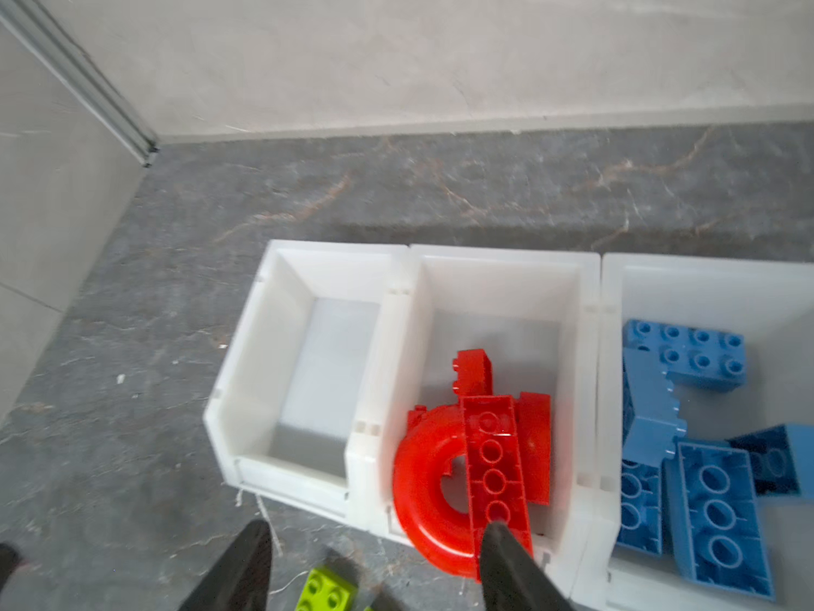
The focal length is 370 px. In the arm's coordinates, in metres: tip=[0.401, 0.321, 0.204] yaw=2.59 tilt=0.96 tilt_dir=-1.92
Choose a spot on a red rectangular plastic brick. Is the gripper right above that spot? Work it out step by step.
Red rectangular plastic brick: at (493, 473)
Where the gripper would land: (439, 529)
Error right in the image: about 0.034 m
Error up in the image: about 0.027 m
Image right, in the arm's axes = (cos(yaw), sin(yaw)) = (cos(2.59), sin(2.59)) = (-0.852, 0.524)
Image up, in the arm's axes = (-sin(yaw), cos(yaw)) = (-0.524, -0.852)
Move = error right * image right + error up * image up = 0.034 * (-0.852, 0.524) + 0.027 * (-0.524, -0.852) = (-0.043, -0.005) m
Goal = tip + move = (0.401, 0.321) + (-0.043, -0.005) = (0.358, 0.316) m
Distance to move = sqrt((-0.043)^2 + (-0.005)^2) = 0.043 m
Lined up (within 0.02 m)? 0.043 >= 0.02, so no
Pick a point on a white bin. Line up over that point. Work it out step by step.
White bin: at (812, 317)
Where the gripper would land: (439, 529)
Error right in the image: about 0.210 m
Error up in the image: about 0.094 m
Image right, in the arm's axes = (cos(yaw), sin(yaw)) = (cos(2.59), sin(2.59)) = (-0.852, 0.524)
Image up, in the arm's axes = (-sin(yaw), cos(yaw)) = (-0.524, -0.852)
Move = error right * image right + error up * image up = 0.210 * (-0.852, 0.524) + 0.094 * (-0.524, -0.852) = (-0.228, 0.030) m
Goal = tip + move = (0.401, 0.321) + (-0.228, 0.030) = (0.173, 0.351) m
Distance to move = sqrt((-0.228)^2 + 0.030^2) = 0.230 m
Already lined up (within 0.02 m)? 0.230 >= 0.02, so no
